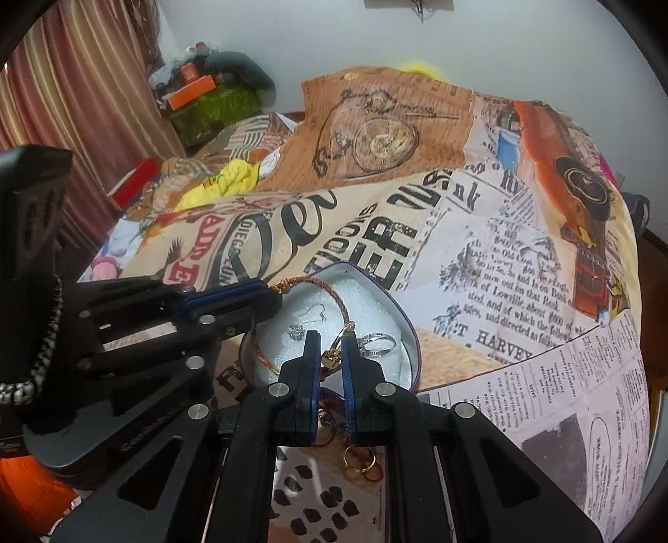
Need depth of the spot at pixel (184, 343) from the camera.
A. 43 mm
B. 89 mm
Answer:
B
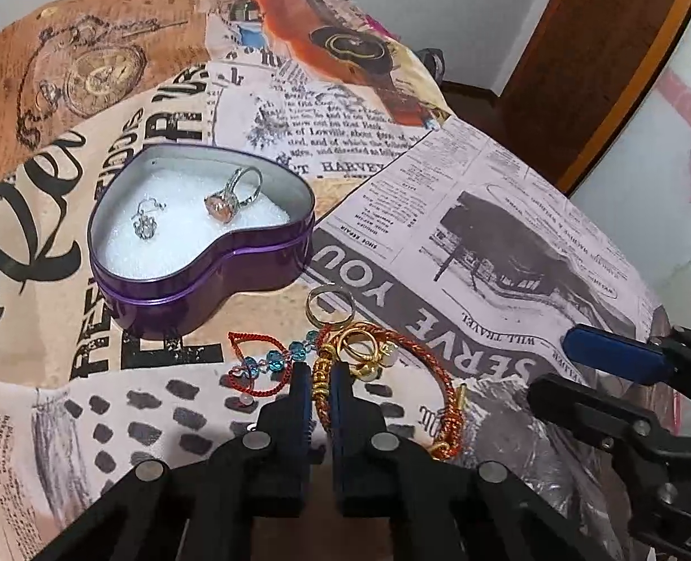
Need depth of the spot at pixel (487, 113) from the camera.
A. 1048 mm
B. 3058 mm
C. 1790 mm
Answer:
C
